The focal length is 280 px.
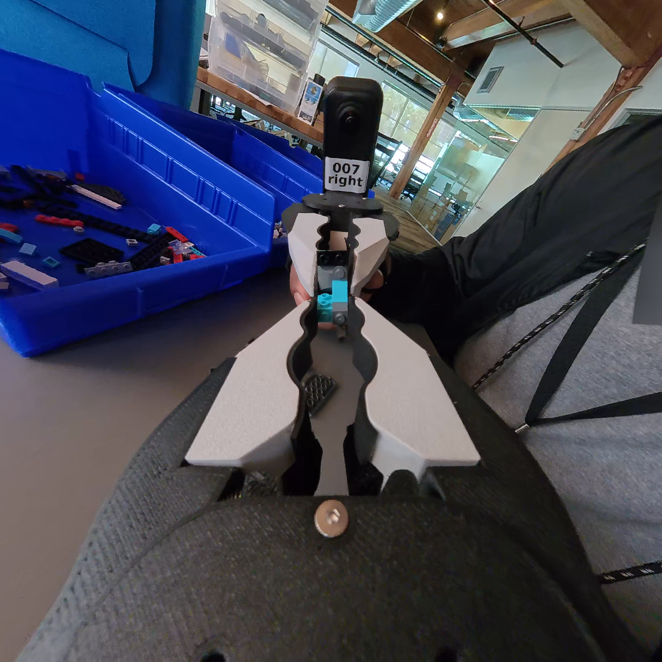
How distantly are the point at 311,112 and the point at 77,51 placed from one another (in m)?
1.221

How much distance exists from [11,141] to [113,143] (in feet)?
0.291

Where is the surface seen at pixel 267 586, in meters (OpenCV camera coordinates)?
(-0.010, 0.039, 0.043)

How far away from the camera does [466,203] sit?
498.3 cm

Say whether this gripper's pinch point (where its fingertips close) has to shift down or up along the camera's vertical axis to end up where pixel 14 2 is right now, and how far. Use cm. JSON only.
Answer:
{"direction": "up", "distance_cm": 35.2}

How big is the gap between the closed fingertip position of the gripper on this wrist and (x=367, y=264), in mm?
34

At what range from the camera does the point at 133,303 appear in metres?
0.186

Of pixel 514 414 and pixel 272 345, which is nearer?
pixel 272 345

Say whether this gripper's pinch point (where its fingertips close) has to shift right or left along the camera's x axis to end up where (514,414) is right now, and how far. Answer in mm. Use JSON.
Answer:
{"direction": "right", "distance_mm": 192}

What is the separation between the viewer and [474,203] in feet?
15.347

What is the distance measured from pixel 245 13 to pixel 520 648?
1.820m

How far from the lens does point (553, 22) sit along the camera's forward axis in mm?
3628

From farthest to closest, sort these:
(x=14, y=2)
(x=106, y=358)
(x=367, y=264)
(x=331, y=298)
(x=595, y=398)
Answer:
(x=14, y=2) > (x=595, y=398) > (x=106, y=358) > (x=367, y=264) > (x=331, y=298)

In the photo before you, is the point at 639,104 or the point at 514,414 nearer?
the point at 514,414

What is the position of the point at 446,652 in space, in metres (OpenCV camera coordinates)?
(0.016, 0.044, 0.038)

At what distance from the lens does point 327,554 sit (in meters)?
0.046

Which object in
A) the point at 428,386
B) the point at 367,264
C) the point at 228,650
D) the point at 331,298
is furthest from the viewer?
the point at 367,264

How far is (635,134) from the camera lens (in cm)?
27.2

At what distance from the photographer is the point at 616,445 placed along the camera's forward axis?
0.217 metres

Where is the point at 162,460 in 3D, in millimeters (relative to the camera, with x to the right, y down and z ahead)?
(-39, 30, 64)

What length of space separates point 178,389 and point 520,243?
40.8cm

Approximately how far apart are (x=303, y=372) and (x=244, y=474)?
0.049 metres

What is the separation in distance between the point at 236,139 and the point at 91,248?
38.0 cm

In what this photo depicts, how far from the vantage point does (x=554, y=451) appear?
10.00 inches

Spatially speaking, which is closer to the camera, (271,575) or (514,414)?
(271,575)

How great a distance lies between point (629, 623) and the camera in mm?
200

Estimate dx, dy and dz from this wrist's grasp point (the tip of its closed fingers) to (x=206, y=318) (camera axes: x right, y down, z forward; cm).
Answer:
(-11.6, 0.5, 10.4)
